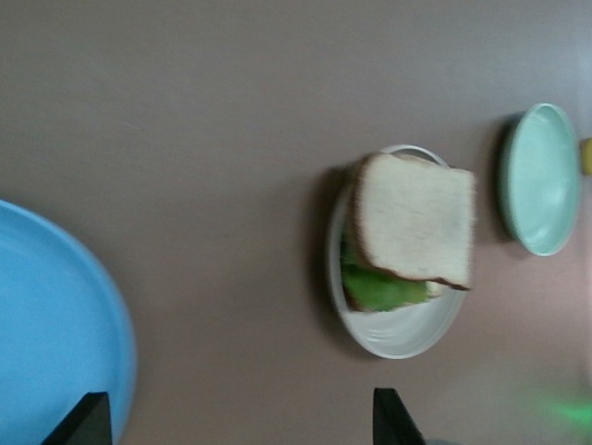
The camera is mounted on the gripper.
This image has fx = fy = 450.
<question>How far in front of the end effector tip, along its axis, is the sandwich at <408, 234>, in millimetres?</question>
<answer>around 205 millimetres</answer>
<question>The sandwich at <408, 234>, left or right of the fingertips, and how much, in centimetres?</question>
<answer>12.1 centimetres right</answer>
